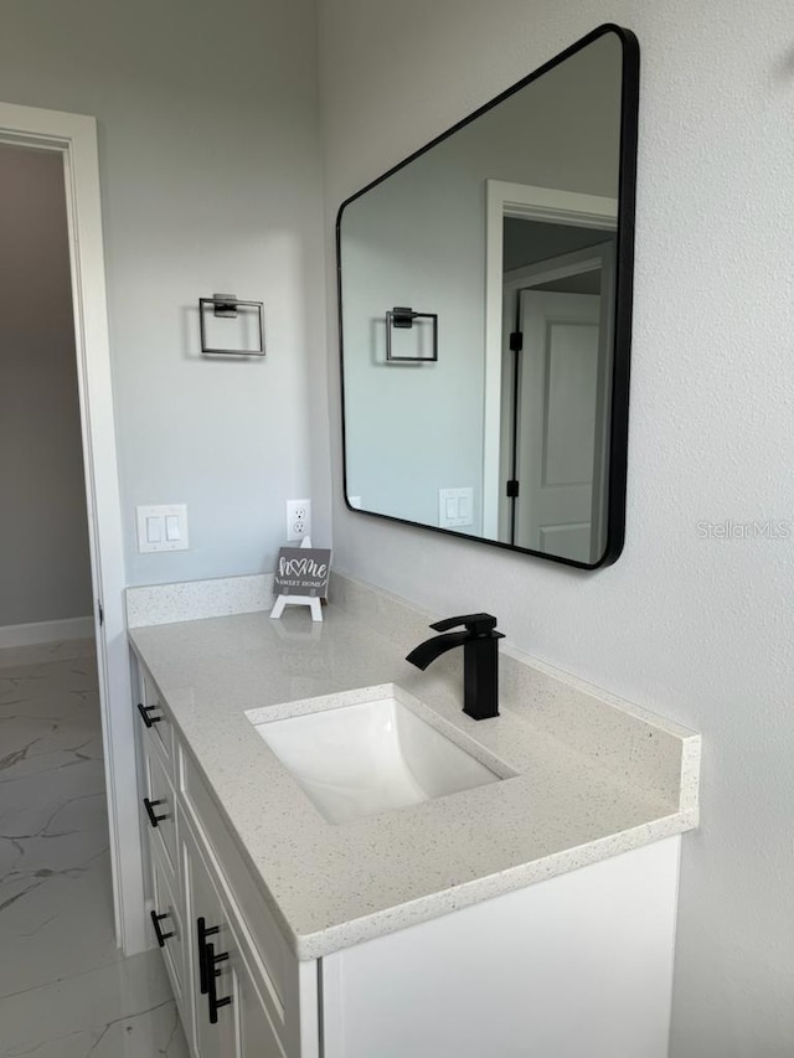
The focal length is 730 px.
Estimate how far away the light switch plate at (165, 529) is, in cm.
191.5
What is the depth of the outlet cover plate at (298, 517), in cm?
209.4
